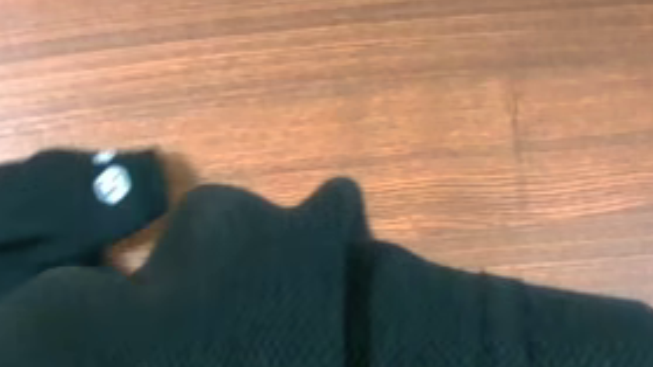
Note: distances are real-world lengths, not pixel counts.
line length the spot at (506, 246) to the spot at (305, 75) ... 0.172 metres
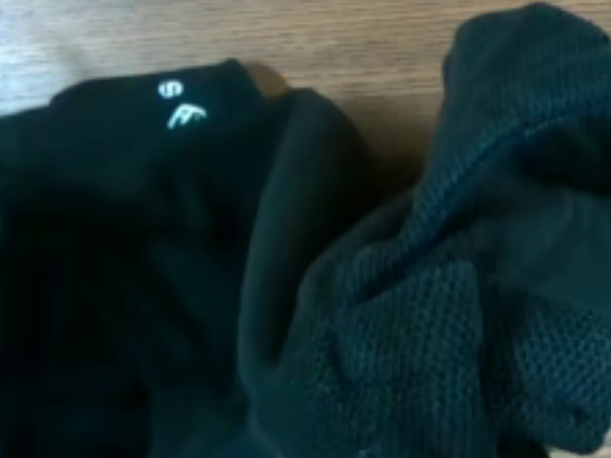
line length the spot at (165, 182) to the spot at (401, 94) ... 0.112 metres
